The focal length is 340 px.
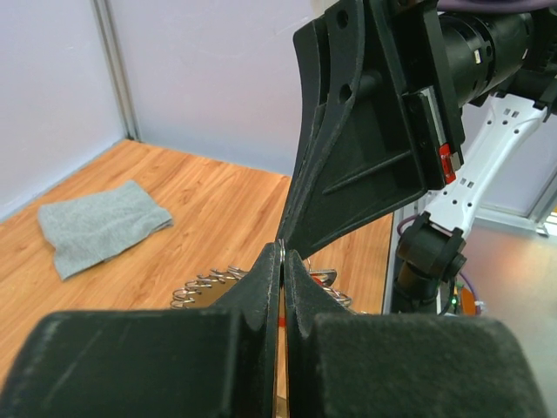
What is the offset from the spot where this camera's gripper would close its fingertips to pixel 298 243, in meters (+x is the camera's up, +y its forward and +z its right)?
(0.004, 0.010, 0.008)

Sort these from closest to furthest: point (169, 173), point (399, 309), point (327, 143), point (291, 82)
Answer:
point (327, 143) < point (399, 309) < point (291, 82) < point (169, 173)

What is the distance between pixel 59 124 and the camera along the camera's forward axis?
73.5cm

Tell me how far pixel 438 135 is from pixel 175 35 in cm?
76.3

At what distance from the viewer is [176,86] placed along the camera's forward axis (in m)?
0.83

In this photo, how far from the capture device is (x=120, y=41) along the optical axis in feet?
2.63

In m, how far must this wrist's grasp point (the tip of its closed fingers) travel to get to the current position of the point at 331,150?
0.05

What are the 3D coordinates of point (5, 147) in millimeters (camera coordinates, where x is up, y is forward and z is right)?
(123, 639, -530)

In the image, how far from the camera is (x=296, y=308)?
80 millimetres

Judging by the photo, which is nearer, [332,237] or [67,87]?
[332,237]

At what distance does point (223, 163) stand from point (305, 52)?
68.3cm

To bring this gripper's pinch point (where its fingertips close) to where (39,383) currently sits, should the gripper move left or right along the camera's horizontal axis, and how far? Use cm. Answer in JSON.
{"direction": "left", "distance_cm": 2.1}

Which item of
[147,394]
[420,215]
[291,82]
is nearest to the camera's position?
[147,394]

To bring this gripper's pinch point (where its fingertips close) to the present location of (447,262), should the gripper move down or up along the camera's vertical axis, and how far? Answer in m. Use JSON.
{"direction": "down", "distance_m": 0.049}

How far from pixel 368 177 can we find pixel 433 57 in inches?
2.39

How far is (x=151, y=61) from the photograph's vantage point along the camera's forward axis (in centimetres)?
80.8

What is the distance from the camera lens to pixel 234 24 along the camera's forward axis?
2.304 ft

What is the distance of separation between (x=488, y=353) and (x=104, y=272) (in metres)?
0.62

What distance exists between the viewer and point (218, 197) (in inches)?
28.92

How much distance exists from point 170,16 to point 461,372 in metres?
0.87

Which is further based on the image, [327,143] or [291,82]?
[291,82]

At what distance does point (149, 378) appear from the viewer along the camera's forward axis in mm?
31

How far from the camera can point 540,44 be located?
218mm

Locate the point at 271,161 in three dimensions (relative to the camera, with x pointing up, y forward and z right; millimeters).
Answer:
(130, 877, -33)

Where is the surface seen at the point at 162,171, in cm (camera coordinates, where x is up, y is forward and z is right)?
(9.4, 79.7, -28.6)

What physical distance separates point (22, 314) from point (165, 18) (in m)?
0.64

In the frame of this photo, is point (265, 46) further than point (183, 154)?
No
